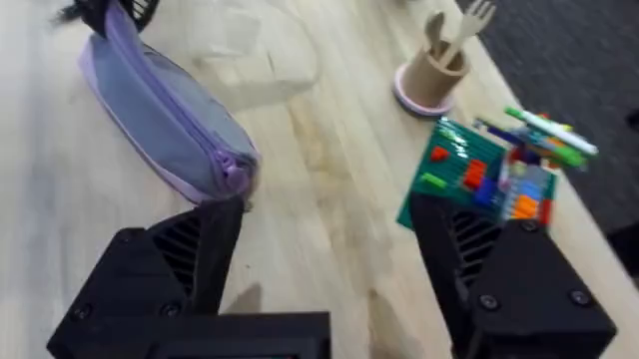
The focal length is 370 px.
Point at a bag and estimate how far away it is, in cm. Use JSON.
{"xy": [164, 126], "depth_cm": 29.4}
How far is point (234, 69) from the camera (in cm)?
42.6
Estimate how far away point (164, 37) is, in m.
0.427
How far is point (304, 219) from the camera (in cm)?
36.0
